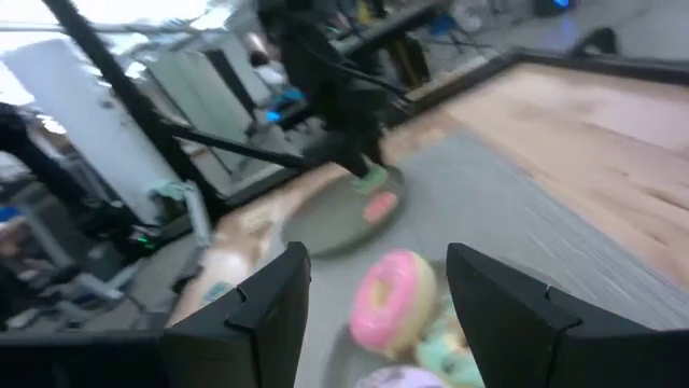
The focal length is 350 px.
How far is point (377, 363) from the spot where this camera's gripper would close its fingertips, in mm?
207

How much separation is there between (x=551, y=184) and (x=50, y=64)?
4.282 metres

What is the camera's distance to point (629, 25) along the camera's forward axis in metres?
2.629

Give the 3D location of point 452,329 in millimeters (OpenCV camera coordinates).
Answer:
(74, 92, 242)

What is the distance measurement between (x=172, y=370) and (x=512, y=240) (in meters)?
0.336

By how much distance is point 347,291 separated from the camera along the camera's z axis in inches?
14.72

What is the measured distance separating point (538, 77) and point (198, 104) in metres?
4.403

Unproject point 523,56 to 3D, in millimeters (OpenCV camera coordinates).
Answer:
(353, -276, 686)

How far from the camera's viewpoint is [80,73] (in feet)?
10.933

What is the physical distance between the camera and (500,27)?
4.225 meters

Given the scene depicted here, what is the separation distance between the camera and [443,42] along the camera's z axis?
455.7cm

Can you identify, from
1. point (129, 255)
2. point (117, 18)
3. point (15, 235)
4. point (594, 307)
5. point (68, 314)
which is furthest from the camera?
point (117, 18)

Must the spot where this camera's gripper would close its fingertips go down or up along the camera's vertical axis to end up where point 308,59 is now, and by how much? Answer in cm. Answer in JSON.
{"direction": "up", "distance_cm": 16.8}

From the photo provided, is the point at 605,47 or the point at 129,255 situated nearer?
the point at 605,47

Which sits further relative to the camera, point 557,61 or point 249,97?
point 249,97

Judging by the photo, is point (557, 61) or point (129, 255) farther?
point (129, 255)

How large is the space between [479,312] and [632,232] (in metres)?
0.270

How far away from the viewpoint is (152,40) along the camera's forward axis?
4.416m

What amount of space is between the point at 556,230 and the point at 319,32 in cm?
30.4

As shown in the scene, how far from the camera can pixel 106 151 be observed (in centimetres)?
345.1

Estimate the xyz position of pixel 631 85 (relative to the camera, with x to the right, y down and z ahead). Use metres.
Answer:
(0.365, -0.141, 0.441)

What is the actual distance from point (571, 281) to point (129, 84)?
0.761 metres

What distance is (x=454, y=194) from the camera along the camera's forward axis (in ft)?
1.412

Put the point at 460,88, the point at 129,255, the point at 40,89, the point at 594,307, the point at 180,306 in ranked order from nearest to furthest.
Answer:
the point at 594,307 → the point at 180,306 → the point at 460,88 → the point at 129,255 → the point at 40,89

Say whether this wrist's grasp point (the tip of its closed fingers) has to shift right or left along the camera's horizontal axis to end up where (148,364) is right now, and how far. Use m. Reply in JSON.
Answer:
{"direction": "left", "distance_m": 0.031}

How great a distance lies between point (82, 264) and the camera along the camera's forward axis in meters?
1.782

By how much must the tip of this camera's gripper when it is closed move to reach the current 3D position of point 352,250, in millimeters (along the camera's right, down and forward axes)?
(-2, 48, 322)
